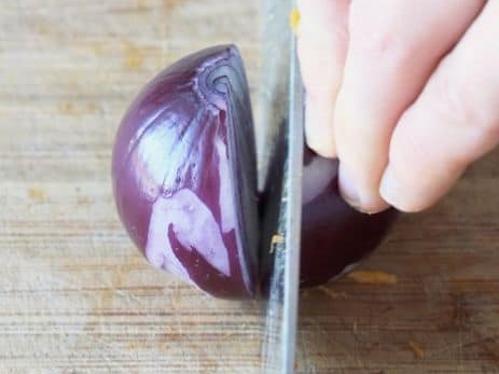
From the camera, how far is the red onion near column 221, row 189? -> About 45.4 centimetres from the camera.
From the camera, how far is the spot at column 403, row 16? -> About 41.1 centimetres from the camera.
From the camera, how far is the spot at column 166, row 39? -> About 53.9 centimetres from the camera.
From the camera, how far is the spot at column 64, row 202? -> About 50.0 centimetres from the camera.
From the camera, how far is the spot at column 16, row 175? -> About 50.6 centimetres from the camera.
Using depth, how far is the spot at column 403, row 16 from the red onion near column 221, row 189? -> That's roughly 7.3 centimetres.
